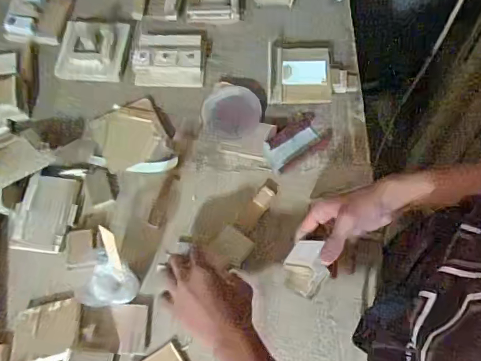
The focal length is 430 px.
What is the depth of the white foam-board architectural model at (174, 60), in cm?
73.1
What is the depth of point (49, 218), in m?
0.63
